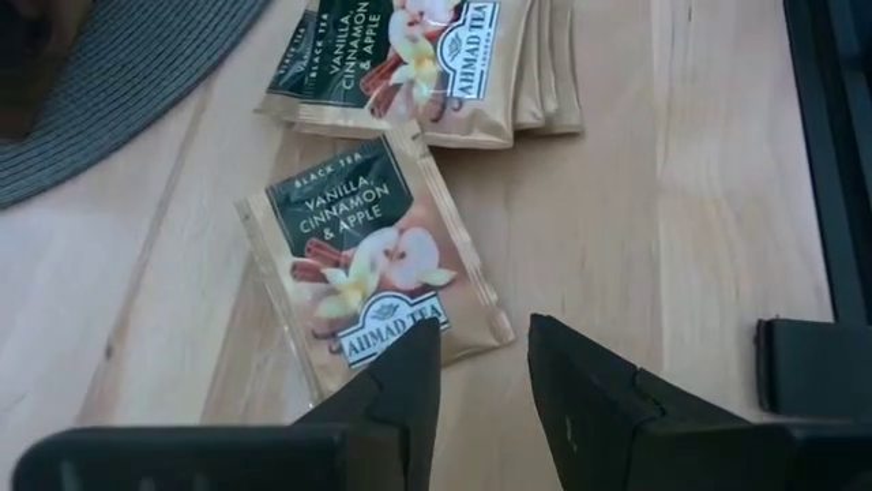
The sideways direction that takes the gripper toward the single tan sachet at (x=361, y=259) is left.
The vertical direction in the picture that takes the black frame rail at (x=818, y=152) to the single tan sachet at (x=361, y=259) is down.
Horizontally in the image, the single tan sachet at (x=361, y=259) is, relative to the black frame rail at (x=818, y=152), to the left.
